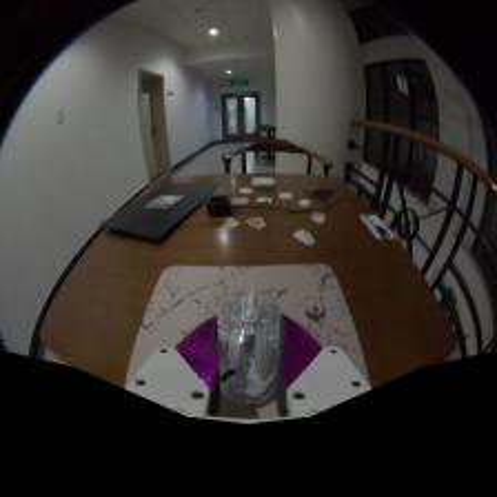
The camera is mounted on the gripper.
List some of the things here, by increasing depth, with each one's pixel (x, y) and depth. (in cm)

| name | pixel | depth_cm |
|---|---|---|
| marble pattern mat | [183, 298] | 24.1 |
| white card | [302, 236] | 35.3 |
| small sticker | [256, 222] | 39.5 |
| small sticker | [231, 222] | 39.7 |
| black laptop | [154, 216] | 40.6 |
| black power adapter | [218, 205] | 40.7 |
| small sticker | [318, 218] | 40.8 |
| black cable | [325, 194] | 51.2 |
| wooden chair | [267, 143] | 120.0 |
| wooden chair | [265, 132] | 435.2 |

